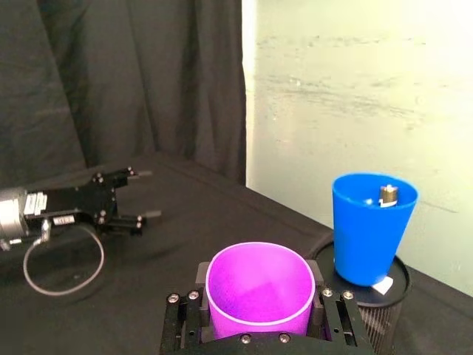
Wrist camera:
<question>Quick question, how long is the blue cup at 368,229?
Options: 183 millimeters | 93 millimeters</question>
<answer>93 millimeters</answer>
